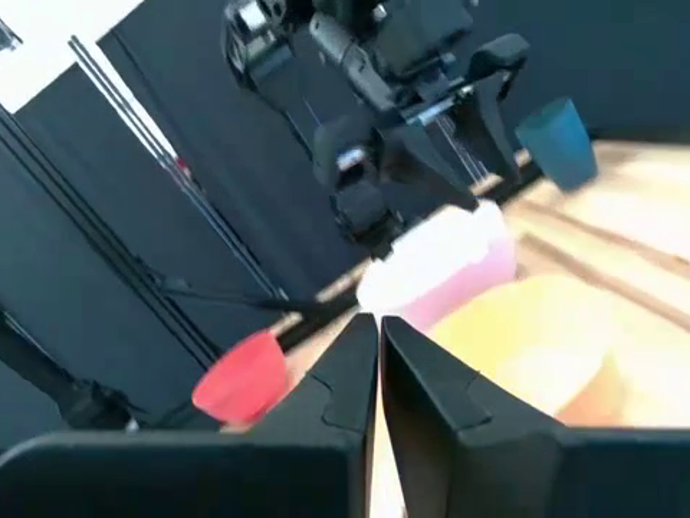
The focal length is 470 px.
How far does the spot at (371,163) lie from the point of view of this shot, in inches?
13.9 inches.
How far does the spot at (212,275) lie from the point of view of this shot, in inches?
71.9 inches.
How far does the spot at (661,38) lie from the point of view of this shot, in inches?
61.6 inches.
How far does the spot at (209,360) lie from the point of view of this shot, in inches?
32.3 inches.
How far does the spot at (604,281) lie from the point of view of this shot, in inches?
17.2 inches.
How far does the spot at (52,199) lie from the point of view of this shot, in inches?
29.0 inches.
